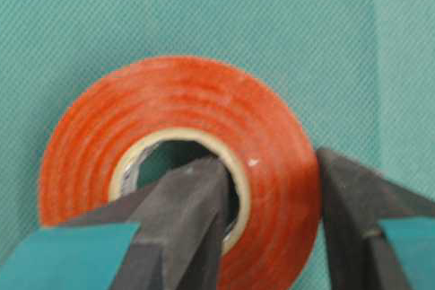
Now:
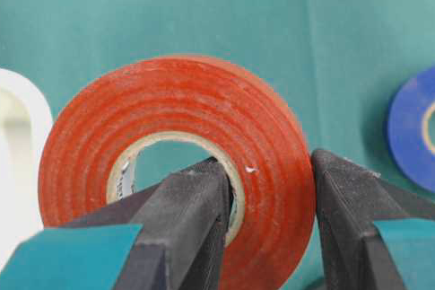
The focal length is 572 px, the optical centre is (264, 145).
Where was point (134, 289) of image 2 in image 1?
on the gripper
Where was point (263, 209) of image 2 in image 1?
moved
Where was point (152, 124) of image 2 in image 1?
moved
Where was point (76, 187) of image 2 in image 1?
moved
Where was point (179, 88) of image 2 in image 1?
moved
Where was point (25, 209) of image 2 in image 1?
out of view
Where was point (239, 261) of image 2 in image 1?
moved
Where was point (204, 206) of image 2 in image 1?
on the gripper
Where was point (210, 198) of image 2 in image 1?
on the gripper
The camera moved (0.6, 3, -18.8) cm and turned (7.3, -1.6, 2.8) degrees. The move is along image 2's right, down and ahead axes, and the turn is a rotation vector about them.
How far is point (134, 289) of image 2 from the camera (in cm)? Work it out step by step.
In image 1: it moves with the camera, so can't triangulate
Depth ≈ 7.5 cm
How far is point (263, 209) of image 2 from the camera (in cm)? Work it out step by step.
In image 1: it moved, so can't triangulate
Depth ≈ 14.6 cm
